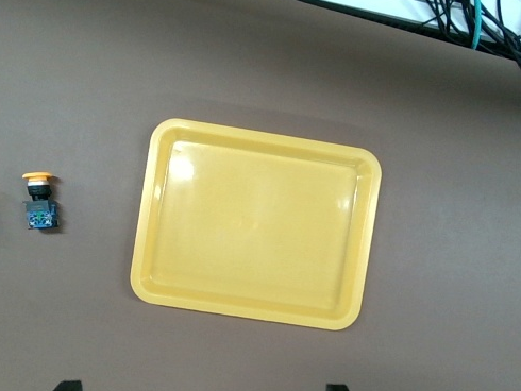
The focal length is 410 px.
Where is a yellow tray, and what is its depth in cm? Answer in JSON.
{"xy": [257, 220], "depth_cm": 61.2}
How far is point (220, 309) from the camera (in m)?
0.593
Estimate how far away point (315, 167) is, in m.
0.612
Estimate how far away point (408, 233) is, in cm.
61.8
